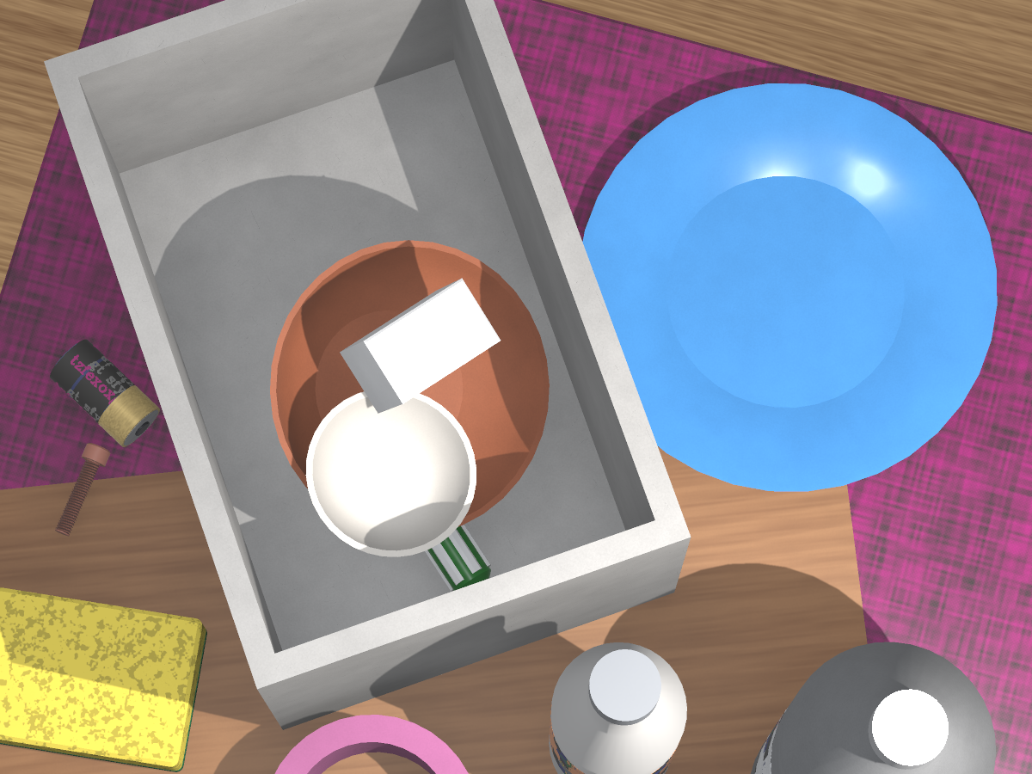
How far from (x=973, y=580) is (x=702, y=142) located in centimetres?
25.2

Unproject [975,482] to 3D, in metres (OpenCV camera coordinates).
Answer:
(0.224, 0.046, 1.723)

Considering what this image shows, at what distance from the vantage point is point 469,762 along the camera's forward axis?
1.695m

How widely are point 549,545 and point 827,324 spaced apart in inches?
6.88

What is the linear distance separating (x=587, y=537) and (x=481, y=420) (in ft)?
0.255

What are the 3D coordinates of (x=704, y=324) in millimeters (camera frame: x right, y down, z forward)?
(93, -31, 1734)

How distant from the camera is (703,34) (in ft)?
8.103

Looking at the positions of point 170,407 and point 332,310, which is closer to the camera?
point 170,407

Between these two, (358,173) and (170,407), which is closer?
(170,407)

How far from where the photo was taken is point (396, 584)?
1709mm

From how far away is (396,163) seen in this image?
5.746 feet

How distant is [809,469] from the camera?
1708mm

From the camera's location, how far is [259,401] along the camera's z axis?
5.667ft

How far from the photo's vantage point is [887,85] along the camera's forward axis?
96.94 inches

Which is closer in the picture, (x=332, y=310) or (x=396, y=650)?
(x=396, y=650)

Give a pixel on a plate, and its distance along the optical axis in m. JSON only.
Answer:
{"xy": [794, 285], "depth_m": 1.738}

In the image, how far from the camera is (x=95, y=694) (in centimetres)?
167.2

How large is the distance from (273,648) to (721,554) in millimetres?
266
